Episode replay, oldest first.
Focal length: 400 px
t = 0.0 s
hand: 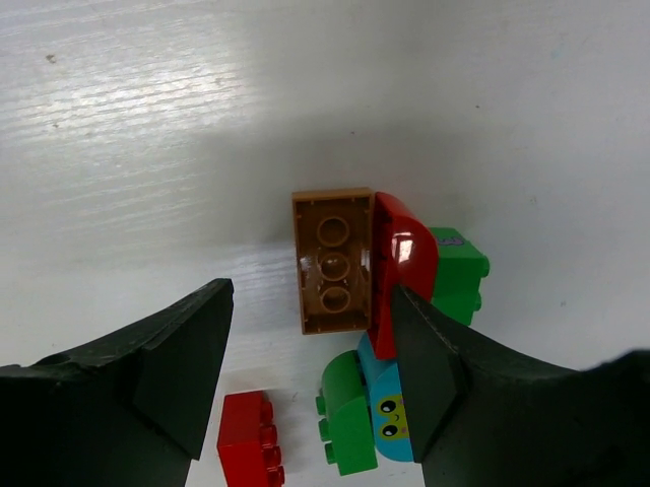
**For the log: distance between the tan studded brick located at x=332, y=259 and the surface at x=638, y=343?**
They're about 7.3 inches apart.

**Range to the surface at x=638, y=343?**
Depth: 8.6 inches.

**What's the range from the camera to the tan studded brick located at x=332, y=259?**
Roughly 6.6 inches.

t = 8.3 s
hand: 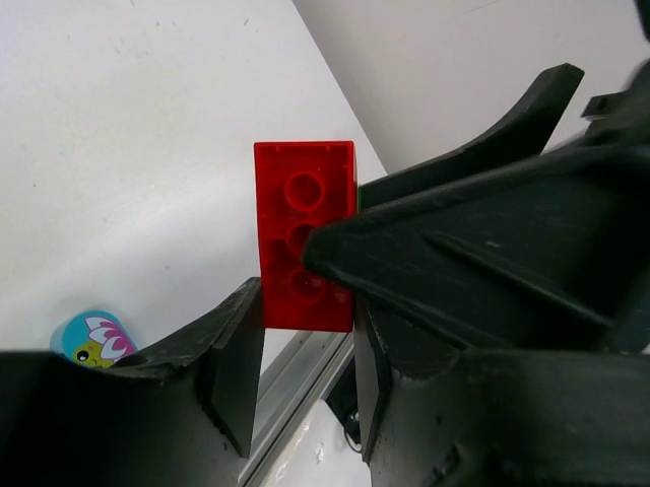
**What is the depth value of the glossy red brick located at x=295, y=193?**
Approximately 5.1 inches.

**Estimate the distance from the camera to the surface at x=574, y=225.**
Approximately 3.9 inches.

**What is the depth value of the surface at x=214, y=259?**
Estimated at 15.0 inches.

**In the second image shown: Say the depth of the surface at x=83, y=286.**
The depth is 11.6 inches.

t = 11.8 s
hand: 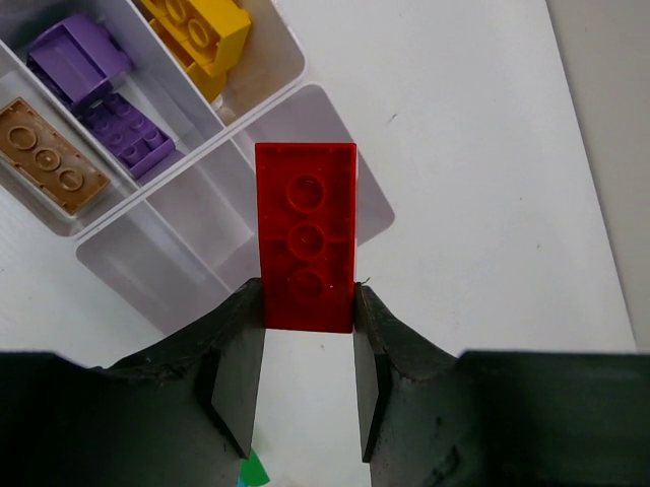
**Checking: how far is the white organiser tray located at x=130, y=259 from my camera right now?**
I'd estimate 11.3 inches.

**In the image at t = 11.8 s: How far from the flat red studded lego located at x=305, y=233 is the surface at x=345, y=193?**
Approximately 0.8 inches.

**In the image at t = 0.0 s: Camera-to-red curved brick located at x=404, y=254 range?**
The red curved brick located at x=404, y=254 sits about 5.8 inches away.

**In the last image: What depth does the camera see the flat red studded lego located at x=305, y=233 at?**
I'd estimate 5.3 inches.

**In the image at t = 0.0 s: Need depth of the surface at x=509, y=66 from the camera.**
Roughly 6.1 inches.

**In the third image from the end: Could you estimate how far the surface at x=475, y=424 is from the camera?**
Looks like 2.6 inches.

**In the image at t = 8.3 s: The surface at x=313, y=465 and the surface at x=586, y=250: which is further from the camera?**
The surface at x=313, y=465 is deeper.

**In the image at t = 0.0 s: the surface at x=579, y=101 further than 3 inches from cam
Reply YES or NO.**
YES.

